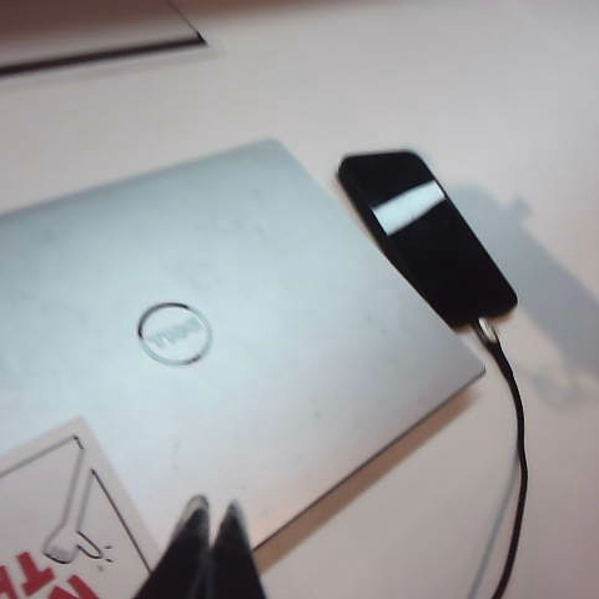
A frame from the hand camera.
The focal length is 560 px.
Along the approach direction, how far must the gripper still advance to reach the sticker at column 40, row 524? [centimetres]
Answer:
9.9
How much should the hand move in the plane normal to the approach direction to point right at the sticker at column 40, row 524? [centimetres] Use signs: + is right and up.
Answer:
(-8.8, -12.0)
